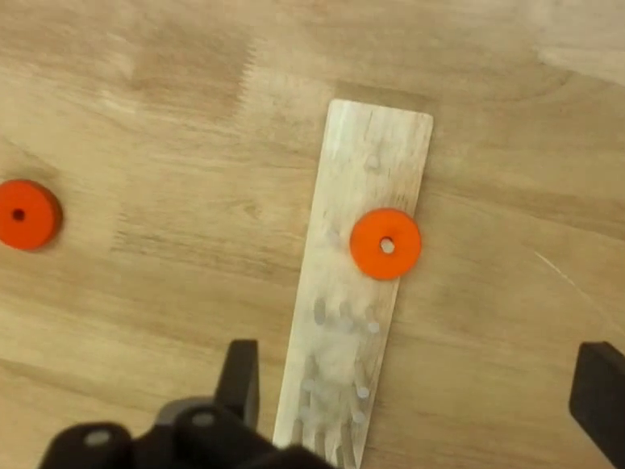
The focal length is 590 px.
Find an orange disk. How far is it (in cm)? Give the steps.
Position in the image: (385, 244)
Edges: (353, 259), (417, 228)
Apparent size = sqrt((417 - 353)**2 + (259 - 228)**2) = 71 px
True size ~ 3.7 cm
Depth = focal length * true size / apparent size = 590 * 3.7 / 71 = 30.7 cm
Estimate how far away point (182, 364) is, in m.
0.344
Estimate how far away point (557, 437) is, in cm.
36.0
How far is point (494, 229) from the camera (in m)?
0.326
